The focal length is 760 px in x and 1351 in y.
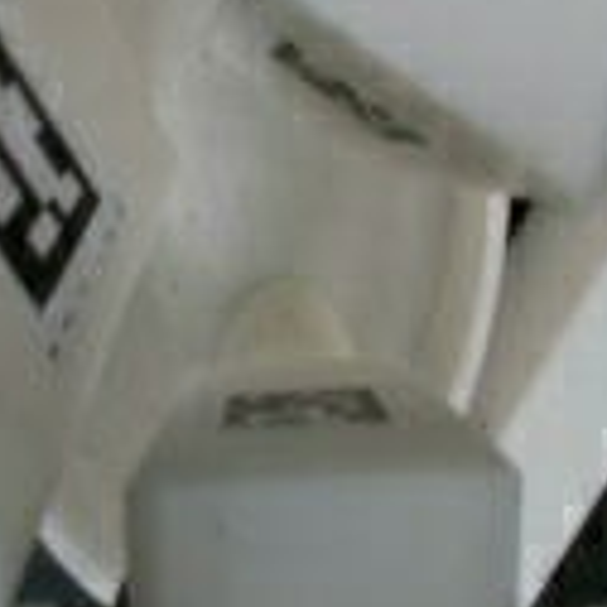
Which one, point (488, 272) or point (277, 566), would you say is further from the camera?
point (488, 272)

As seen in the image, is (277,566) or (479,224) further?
(479,224)

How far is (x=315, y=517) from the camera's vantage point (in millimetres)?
70

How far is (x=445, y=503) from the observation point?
0.071m

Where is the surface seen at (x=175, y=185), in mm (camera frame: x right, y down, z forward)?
(-26, -14, 156)

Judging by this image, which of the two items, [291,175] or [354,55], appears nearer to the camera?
[354,55]

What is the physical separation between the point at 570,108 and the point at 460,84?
0.010 metres

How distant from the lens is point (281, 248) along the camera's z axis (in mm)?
162

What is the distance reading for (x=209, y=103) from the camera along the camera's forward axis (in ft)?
0.503

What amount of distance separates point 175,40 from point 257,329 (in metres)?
0.038

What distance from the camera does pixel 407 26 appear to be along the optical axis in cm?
6.8

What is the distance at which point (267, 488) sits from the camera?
69mm

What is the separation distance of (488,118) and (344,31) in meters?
0.014

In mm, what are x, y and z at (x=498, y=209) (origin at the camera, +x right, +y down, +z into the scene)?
(37, -10, 149)

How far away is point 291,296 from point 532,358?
4.9cm

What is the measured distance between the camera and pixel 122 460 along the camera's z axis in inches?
6.38

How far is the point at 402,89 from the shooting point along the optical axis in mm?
71

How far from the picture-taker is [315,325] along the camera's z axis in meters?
0.163

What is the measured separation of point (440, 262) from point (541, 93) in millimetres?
93

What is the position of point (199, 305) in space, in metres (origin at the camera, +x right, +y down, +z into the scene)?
(-0.022, 0.000, 0.162)

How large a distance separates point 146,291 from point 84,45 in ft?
0.117
